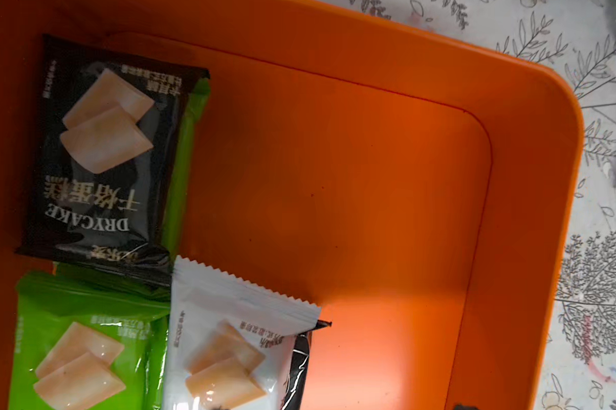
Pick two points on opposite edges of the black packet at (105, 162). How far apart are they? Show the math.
Physical size ~ 7.0 cm
Opposite edges: (87, 265), (126, 54)
Size in pixels = sqrt((126 - 87)**2 + (265 - 54)**2) = 215 px
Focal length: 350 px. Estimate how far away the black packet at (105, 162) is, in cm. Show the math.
Distance = focal length * physical size / size in pixels = 350 * 7.0 / 215 = 11.4 cm
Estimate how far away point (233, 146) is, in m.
0.151
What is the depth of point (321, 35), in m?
0.114
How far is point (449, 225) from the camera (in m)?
0.162
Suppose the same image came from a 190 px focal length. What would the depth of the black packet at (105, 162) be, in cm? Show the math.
Distance = focal length * physical size / size in pixels = 190 * 7.0 / 215 = 6.2 cm
